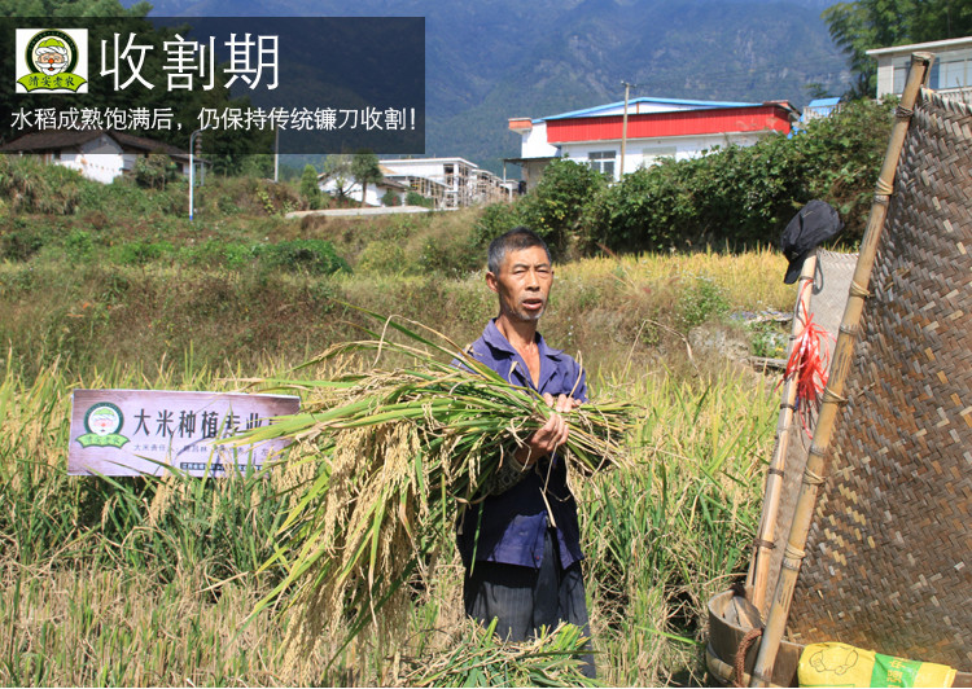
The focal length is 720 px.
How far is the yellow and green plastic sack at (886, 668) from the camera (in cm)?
159.2
